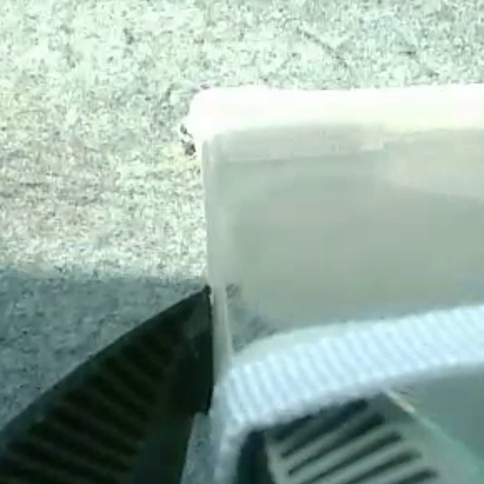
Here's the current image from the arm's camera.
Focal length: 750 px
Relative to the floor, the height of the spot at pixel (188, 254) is 0 millimetres.
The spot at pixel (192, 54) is 0 millimetres above the floor.
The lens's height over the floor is 277 millimetres.
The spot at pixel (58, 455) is 181 millimetres above the floor.
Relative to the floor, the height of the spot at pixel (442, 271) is 22 millimetres.
